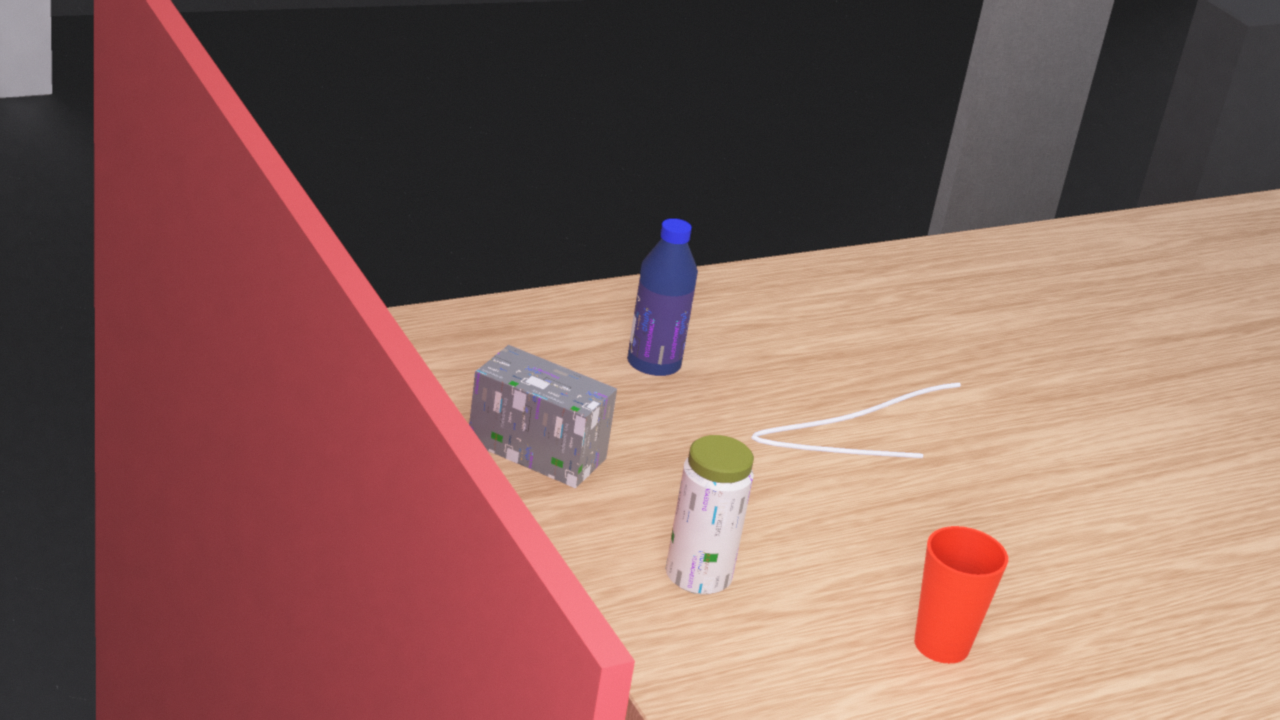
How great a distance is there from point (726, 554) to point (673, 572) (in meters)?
0.055

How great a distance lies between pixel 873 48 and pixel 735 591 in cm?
354.6

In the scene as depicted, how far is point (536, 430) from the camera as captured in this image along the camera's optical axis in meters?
2.003

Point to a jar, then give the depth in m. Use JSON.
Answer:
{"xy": [710, 514], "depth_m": 1.844}

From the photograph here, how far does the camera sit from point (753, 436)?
83.63 inches

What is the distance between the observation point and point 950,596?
181.6cm

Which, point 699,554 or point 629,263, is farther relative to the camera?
point 629,263

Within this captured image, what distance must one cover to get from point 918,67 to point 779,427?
3216 millimetres

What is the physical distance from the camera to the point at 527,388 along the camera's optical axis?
78.51 inches

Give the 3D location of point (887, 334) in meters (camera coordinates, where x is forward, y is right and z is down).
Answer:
(2.346, 0.280, -0.029)

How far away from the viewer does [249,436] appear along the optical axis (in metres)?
1.656

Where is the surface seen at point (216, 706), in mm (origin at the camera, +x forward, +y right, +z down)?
(1873, -382, 313)

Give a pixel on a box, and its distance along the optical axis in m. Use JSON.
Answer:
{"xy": [542, 415], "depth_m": 1.992}

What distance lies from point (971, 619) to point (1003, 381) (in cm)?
51.6

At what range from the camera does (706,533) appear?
6.087 feet

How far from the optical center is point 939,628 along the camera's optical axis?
1.841 metres

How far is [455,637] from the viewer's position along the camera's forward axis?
1.301m

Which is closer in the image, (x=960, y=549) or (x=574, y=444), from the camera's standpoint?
(x=960, y=549)

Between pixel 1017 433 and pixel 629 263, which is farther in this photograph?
pixel 629 263
